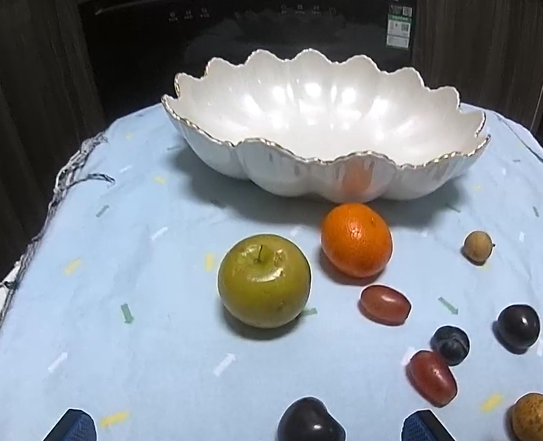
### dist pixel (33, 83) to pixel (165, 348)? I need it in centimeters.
55.1 centimeters

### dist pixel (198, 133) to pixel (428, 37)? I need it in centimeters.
55.8 centimeters

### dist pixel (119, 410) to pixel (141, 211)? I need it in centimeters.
16.3 centimeters

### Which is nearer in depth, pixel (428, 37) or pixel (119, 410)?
pixel (119, 410)

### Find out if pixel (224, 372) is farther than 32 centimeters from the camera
no

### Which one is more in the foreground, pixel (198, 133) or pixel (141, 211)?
pixel (198, 133)

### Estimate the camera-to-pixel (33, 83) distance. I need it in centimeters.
49.6 centimeters

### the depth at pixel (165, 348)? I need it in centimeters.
17.9 centimeters

